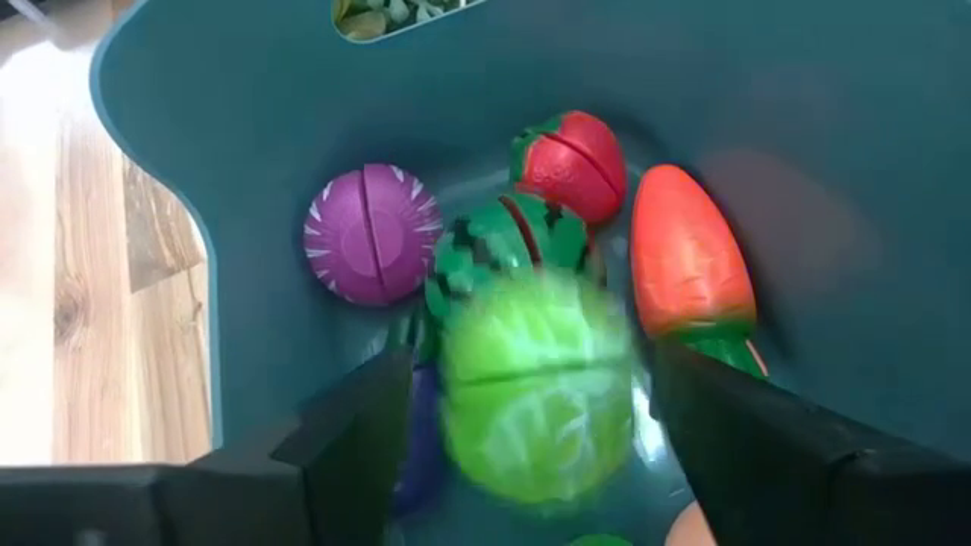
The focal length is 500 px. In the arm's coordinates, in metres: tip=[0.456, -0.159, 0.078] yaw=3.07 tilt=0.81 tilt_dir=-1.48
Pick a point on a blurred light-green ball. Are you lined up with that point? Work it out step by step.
Blurred light-green ball: pixel (540, 385)
Spot straight below the gripper: (535, 360)
Offset right in the picture ~ 0.000 m
Offset up in the picture ~ -0.006 m
Picture right, in the arm's axes = (cos(yaw), sin(yaw)) = (cos(3.07), sin(3.07)) = (-0.997, 0.072)
Picture up, in the arm's axes = (-sin(yaw), cos(yaw)) = (-0.072, -0.997)
Move = offset right * picture right + offset up * picture up = 0.000 * (-0.997, 0.072) + (-0.006) * (-0.072, -0.997) = (0.000, 0.006) m
Goal = tip + move = (0.456, -0.159) + (0.000, 0.006) = (0.456, -0.153) m
Distance to move = sqrt(0.000**2 + 0.006**2) = 0.006 m
Lined up (within 0.02 m)? 0.006 < 0.02, so yes
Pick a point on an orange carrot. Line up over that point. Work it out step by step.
Orange carrot: pixel (691, 260)
Spot straight below the gripper: (535, 360)
Offset right in the picture ~ 0.048 m
Offset up in the picture ~ 0.044 m
Picture right, in the arm's axes = (cos(yaw), sin(yaw)) = (cos(3.07), sin(3.07)) = (-0.997, 0.072)
Picture up, in the arm's axes = (-sin(yaw), cos(yaw)) = (-0.072, -0.997)
Move = offset right * picture right + offset up * picture up = 0.048 * (-0.997, 0.072) + 0.044 * (-0.072, -0.997) = (-0.051, -0.040) m
Goal = tip + move = (0.456, -0.159) + (-0.051, -0.040) = (0.405, -0.199) m
Distance to move = sqrt((-0.051)**2 + (-0.040)**2) = 0.065 m
Lined up before the move (within 0.02 m)? 0.065 >= 0.02, so no
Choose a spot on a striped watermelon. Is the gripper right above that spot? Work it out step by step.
Striped watermelon: pixel (509, 241)
Spot straight below the gripper: (535, 360)
Offset right in the picture ~ -0.009 m
Offset up in the picture ~ 0.043 m
Picture right, in the arm's axes = (cos(yaw), sin(yaw)) = (cos(3.07), sin(3.07)) = (-0.997, 0.072)
Picture up, in the arm's axes = (-sin(yaw), cos(yaw)) = (-0.072, -0.997)
Move = offset right * picture right + offset up * picture up = -0.009 * (-0.997, 0.072) + 0.043 * (-0.072, -0.997) = (0.006, -0.044) m
Goal = tip + move = (0.456, -0.159) + (0.006, -0.044) = (0.462, -0.203) m
Distance to move = sqrt(0.006**2 + (-0.044)**2) = 0.044 m
Lined up (within 0.02 m)? 0.044 >= 0.02, so no
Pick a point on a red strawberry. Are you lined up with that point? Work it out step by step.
Red strawberry: pixel (574, 160)
Spot straight below the gripper: (535, 360)
Offset right in the picture ~ 0.014 m
Offset up in the picture ~ 0.086 m
Picture right, in the arm's axes = (cos(yaw), sin(yaw)) = (cos(3.07), sin(3.07)) = (-0.997, 0.072)
Picture up, in the arm's axes = (-sin(yaw), cos(yaw)) = (-0.072, -0.997)
Move = offset right * picture right + offset up * picture up = 0.014 * (-0.997, 0.072) + 0.086 * (-0.072, -0.997) = (-0.020, -0.085) m
Goal = tip + move = (0.456, -0.159) + (-0.020, -0.085) = (0.436, -0.244) m
Distance to move = sqrt((-0.020)**2 + (-0.085)**2) = 0.087 m
Lined up (within 0.02 m)? 0.087 >= 0.02, so no
